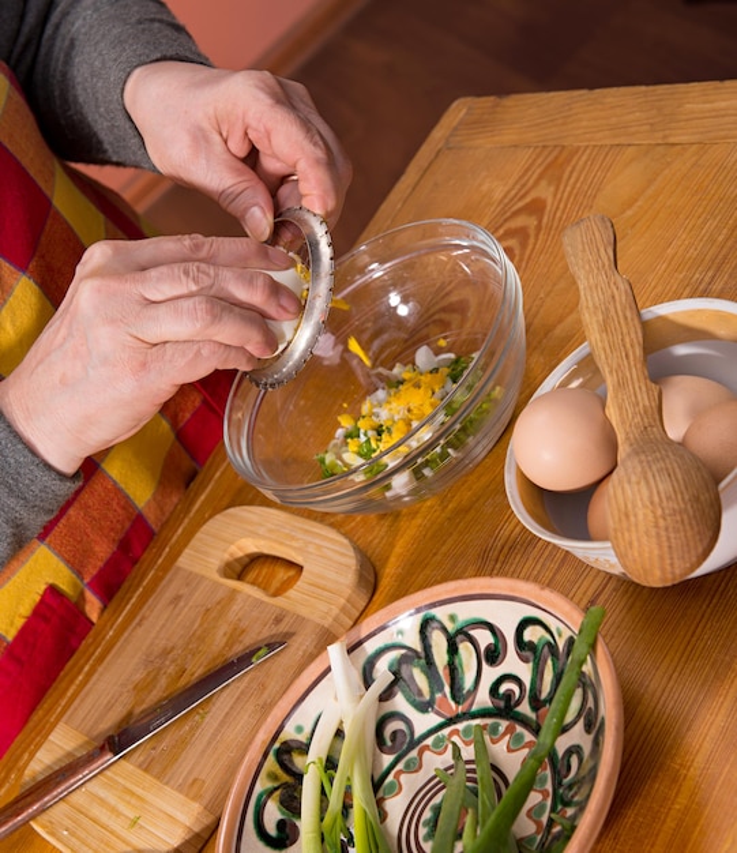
From the look of it, the brown egg at pixel column 564, row 440 is sixty-four centimetres from the camera.
The distance separating point column 319, row 254 and the glass bowl at pixel column 358, row 359 is roughly eleven centimetres.
As for the wooden spoon and the glass bowl at pixel column 358, row 359, the farther away is the glass bowl.
Point column 545, row 307 sits seventy-eight centimetres from the camera.
